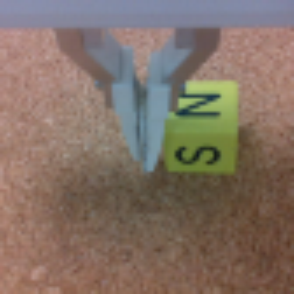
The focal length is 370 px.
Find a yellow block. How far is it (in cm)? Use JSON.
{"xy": [201, 134], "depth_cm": 16.9}
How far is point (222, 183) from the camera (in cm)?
18.3
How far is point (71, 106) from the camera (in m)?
0.231
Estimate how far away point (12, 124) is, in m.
0.230
